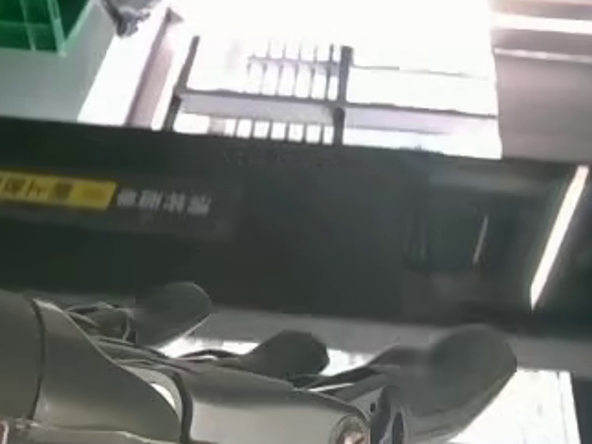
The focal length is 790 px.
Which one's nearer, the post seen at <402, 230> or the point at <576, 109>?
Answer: The post seen at <402, 230>
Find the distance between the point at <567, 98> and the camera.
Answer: 2.45 m
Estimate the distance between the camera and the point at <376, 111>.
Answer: 3.31 m
